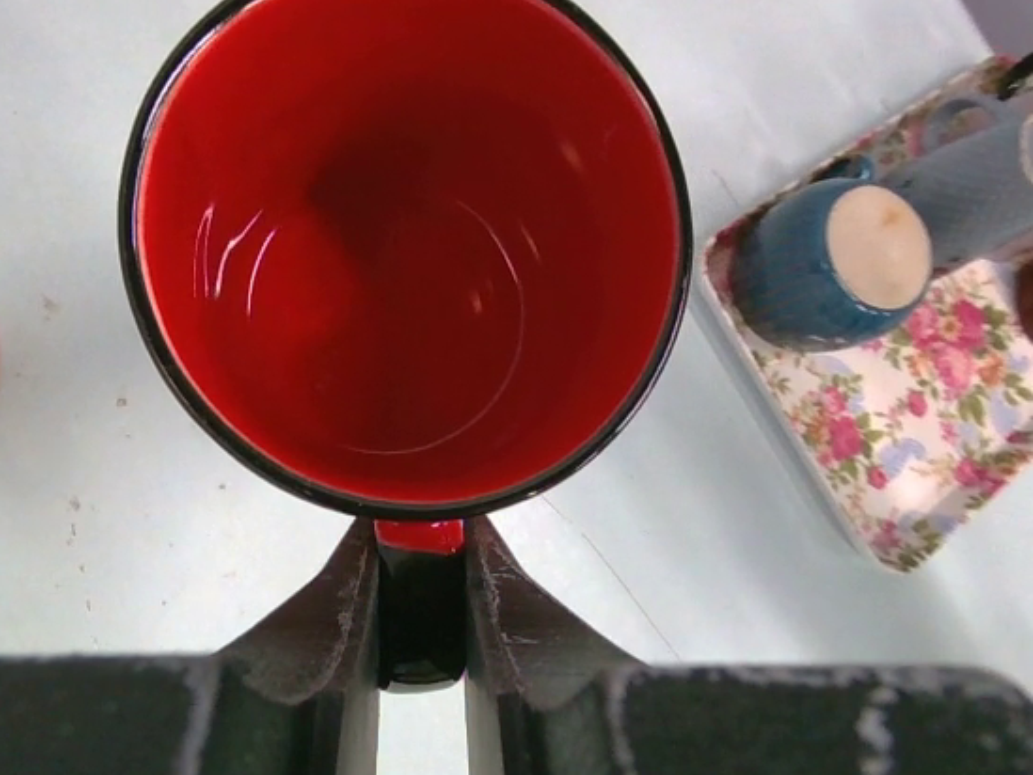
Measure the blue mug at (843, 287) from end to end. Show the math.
Real span ≈ 8.2 cm
Edge pixels: (785, 198), (876, 336)
Span in the image = √((876 − 785)² + (336 − 198)²) = 165 px
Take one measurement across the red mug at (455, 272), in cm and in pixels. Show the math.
Real span ≈ 8.5 cm
Edge pixels: (125, 272), (687, 272)
Span in the image = 687 − 125 = 562 px
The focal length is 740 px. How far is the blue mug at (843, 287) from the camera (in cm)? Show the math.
Distance = focal length × real span ÷ span in the image = 740 × 8.2 ÷ 165 = 36.8 cm
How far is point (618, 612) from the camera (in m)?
0.364
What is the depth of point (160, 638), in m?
0.306
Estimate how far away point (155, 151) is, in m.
0.105
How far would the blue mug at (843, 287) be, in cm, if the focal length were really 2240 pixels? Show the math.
Distance = focal length × real span ÷ span in the image = 2240 × 8.2 ÷ 165 = 111.3 cm
